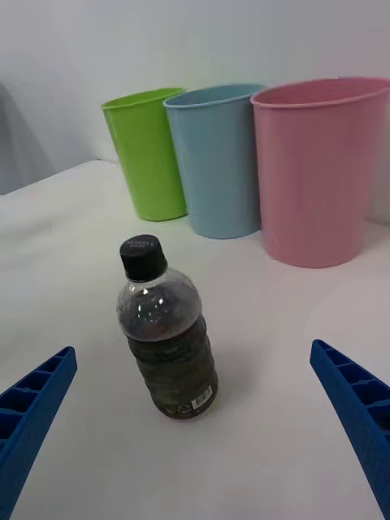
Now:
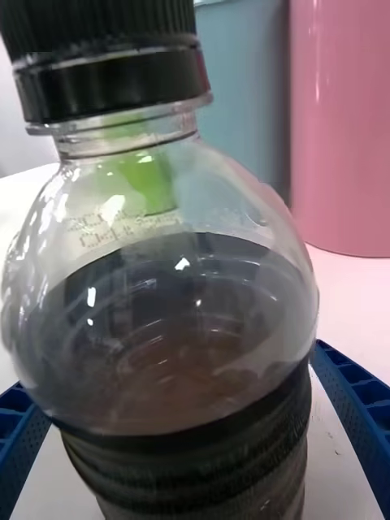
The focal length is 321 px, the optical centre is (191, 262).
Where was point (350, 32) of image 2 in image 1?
[282, 141]
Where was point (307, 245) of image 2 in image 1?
[270, 255]
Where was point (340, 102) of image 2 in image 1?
[280, 176]
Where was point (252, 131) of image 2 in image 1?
[236, 176]
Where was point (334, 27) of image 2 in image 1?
[273, 136]
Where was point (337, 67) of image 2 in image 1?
[277, 156]
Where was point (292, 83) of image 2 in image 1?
[258, 154]
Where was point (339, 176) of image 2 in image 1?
[283, 217]
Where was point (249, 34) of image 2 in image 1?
[231, 119]
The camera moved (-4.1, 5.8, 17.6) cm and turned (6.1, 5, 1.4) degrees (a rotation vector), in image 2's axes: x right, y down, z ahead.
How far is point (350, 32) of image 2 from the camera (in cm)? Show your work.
In image 1: (282, 141)
Lens distortion: too large to triangulate
Depth by eye: about 22.3 cm
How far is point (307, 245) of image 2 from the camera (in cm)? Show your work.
In image 1: (270, 255)
Lens distortion: small
Without the rotation = (270, 255) rotated by (-6.1, -5, -1.4) degrees = (241, 288)
Shift in x = 241 - 307 = -66 px
Pixels from centre = 241 - 191 = 50 px
Depth = (focal length * move right - pixels from centre * move ahead) / shift = (321 * (-4.1) - 50 * 17.6) / (-66) = (-1316.1 - 880) / (-66) = -2196.1 / (-66) = 33.3 cm
